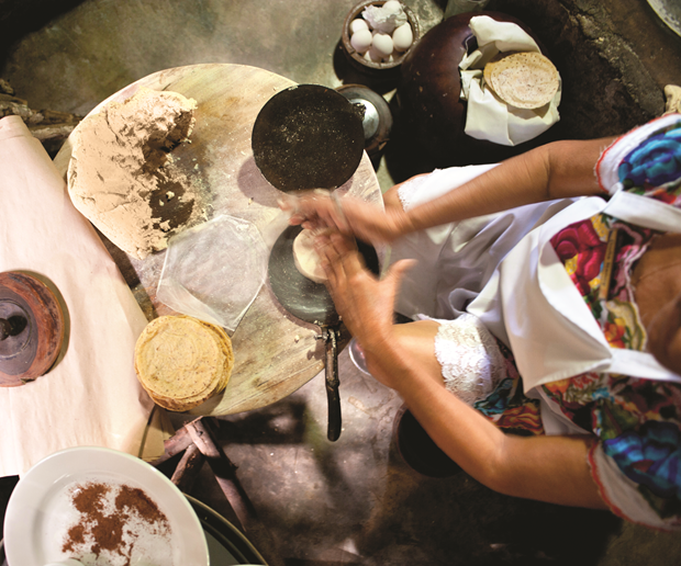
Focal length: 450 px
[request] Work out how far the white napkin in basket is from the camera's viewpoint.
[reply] 811 millimeters
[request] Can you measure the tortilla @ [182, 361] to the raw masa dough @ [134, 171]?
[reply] 301 millimeters
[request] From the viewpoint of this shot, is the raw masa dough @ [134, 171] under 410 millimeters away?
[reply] no
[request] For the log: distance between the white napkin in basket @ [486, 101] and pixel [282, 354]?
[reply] 579 millimeters
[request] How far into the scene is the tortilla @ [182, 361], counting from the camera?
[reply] 624 millimeters
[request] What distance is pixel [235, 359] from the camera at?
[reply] 681 millimeters
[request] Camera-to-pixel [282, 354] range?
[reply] 679 millimeters
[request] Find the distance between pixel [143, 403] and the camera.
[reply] 676 millimeters
